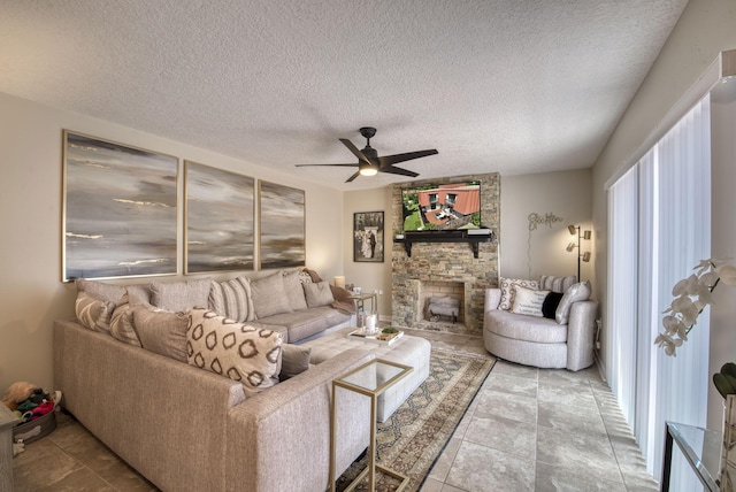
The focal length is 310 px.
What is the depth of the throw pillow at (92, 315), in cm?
221.7
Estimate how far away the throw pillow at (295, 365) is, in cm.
167.8
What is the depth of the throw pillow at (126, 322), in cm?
193.6
